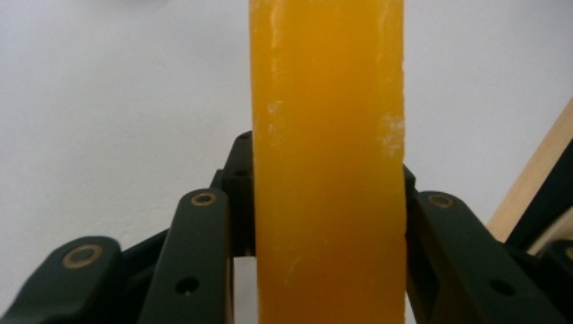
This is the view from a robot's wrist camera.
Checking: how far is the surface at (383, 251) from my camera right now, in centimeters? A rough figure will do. Approx. 7 centimeters
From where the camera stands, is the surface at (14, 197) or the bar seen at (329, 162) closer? The bar seen at (329, 162)
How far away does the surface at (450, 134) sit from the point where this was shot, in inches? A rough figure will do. Approx. 8 inches
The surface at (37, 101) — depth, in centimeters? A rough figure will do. Approx. 15 centimeters
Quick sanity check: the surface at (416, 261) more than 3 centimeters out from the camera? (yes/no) Yes
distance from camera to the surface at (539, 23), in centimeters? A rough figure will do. Approx. 22 centimeters
